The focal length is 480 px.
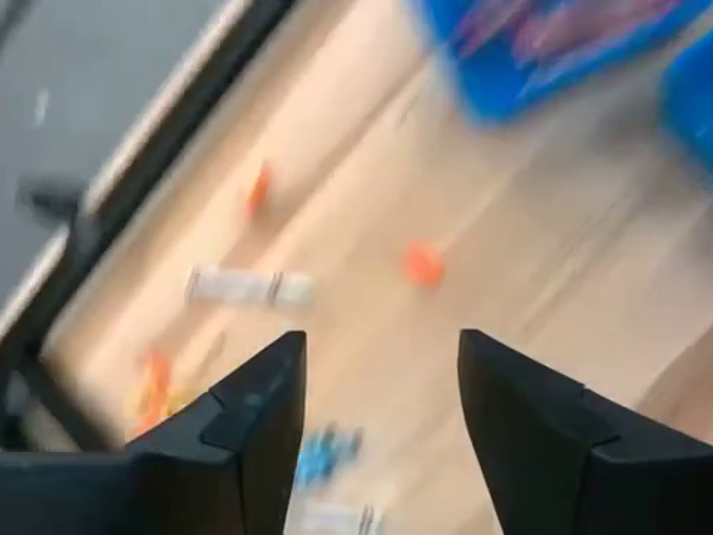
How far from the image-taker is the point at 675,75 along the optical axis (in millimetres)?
220

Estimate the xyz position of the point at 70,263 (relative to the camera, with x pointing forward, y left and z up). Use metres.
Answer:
(0.341, 0.208, 0.003)

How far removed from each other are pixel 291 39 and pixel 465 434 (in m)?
0.276

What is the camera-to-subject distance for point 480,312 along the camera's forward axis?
29.1cm

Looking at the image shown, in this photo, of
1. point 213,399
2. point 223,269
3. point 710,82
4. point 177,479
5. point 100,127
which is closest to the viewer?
point 177,479

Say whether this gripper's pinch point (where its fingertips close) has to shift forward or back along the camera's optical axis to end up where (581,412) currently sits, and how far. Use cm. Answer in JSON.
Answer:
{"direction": "back", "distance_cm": 4.1}

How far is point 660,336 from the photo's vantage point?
26.9 cm

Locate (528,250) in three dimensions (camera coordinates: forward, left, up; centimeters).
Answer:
(28.5, -10.0, 1.0)

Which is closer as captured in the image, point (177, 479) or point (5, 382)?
point (177, 479)

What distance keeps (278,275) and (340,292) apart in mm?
44

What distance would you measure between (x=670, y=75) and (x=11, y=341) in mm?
445

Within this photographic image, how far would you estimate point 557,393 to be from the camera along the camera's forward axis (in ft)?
0.247

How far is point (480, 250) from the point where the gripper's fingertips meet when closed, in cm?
19.6

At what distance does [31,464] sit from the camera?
0.034 m

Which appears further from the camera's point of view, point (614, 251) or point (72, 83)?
point (72, 83)

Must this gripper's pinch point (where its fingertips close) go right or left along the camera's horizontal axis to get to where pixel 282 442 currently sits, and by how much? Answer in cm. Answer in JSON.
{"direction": "left", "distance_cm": 1.9}

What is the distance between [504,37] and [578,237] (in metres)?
0.125

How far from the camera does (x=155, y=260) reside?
1.117 ft

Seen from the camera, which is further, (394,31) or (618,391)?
(394,31)

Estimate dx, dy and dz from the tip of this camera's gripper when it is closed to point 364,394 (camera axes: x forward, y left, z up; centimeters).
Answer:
(19.6, 0.2, -6.1)

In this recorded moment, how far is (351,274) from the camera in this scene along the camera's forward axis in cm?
30.9

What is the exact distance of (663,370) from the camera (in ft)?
0.883

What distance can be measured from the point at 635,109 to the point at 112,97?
54.28 inches

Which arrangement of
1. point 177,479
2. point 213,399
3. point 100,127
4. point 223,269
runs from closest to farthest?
point 177,479, point 213,399, point 223,269, point 100,127

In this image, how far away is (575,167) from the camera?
0.280 meters

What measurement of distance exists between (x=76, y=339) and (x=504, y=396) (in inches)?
14.26

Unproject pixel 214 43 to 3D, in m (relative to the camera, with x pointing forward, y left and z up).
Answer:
(0.314, 0.094, 0.147)
